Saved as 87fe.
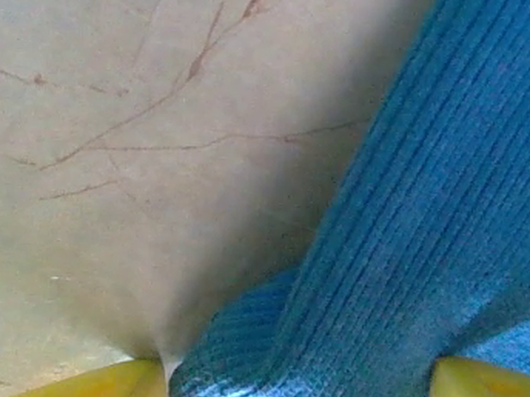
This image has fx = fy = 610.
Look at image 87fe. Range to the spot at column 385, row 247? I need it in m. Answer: ~0.077 m
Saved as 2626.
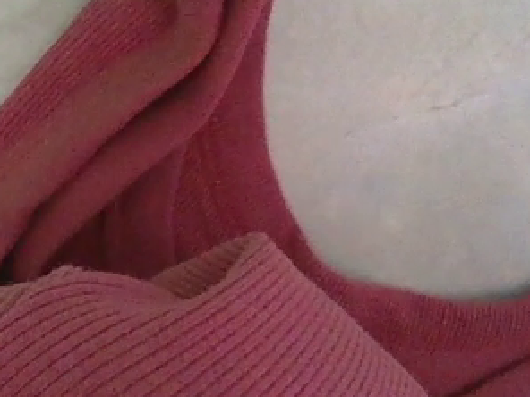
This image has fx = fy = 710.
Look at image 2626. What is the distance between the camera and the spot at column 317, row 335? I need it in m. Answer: ~0.094 m
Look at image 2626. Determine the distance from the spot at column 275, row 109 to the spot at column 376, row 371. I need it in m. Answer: ~0.100 m
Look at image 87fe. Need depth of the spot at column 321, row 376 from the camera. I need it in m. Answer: ~0.086 m
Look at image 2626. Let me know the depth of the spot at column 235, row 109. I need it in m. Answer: ~0.183 m
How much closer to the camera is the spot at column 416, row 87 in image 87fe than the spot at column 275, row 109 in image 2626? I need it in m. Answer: 0.123 m
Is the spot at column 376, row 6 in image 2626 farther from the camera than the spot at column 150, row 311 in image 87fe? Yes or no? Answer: yes
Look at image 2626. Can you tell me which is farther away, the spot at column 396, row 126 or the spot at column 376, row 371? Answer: the spot at column 396, row 126
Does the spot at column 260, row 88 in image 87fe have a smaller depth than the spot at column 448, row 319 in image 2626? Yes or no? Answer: yes
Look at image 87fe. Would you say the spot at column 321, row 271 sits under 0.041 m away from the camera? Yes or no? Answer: no
